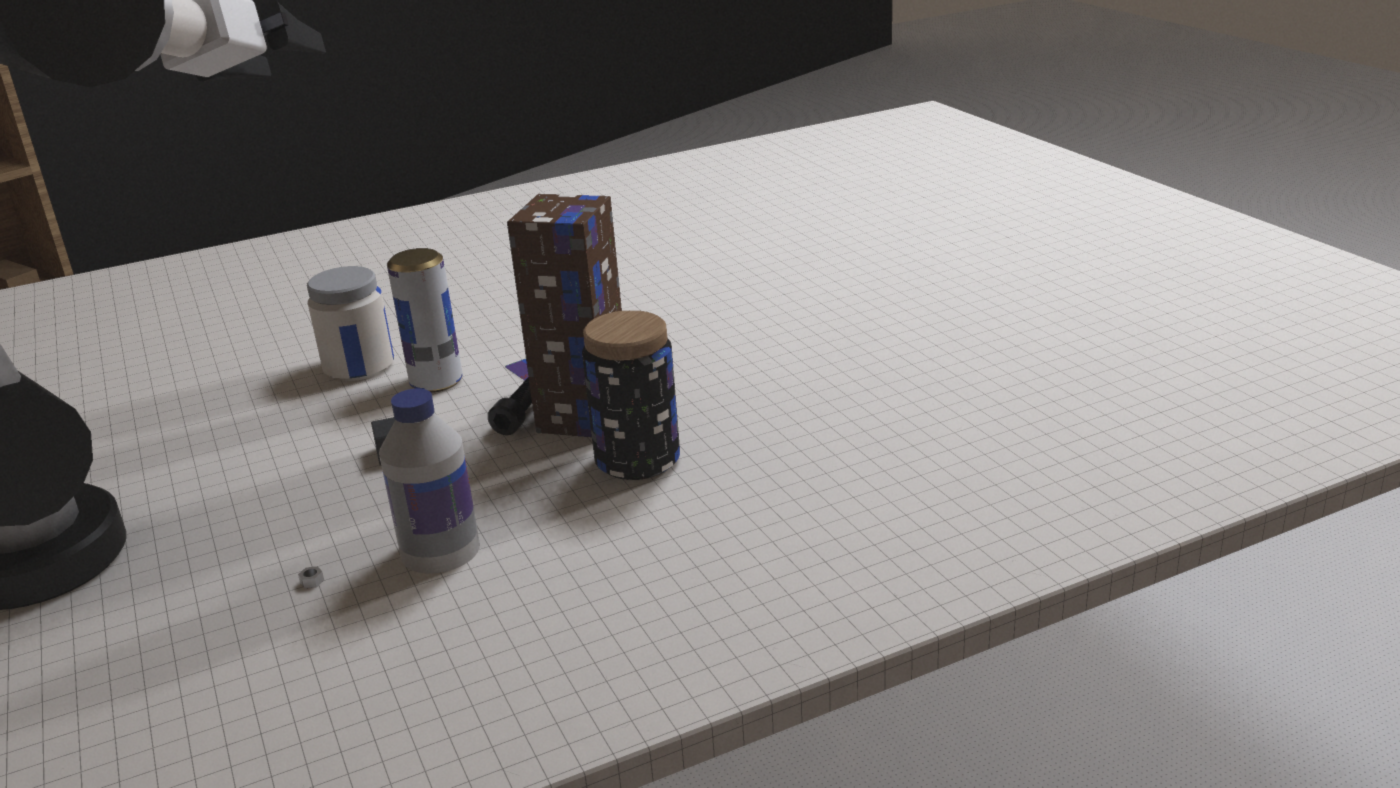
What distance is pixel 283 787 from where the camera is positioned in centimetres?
78.4

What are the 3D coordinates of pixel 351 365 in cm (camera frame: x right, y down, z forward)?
(-34.7, -2.8, 126.4)

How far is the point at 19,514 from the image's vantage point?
0.946 meters

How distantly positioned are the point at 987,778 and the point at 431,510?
1.221m

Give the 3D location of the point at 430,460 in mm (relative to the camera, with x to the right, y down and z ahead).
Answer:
(-198, 49, 933)

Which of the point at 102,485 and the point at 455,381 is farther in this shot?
the point at 455,381

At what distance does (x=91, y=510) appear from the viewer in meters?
1.021

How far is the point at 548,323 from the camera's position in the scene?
110.1cm

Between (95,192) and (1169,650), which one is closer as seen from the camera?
(1169,650)

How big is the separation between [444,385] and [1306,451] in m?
0.778

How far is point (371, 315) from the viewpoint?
1255 millimetres

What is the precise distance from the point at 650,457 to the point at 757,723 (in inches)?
11.69

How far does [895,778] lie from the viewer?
189.0cm

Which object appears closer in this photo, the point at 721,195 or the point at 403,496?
the point at 403,496

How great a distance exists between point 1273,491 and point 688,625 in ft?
1.578

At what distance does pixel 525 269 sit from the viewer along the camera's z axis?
3.548 ft

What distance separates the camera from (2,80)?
2.332 m
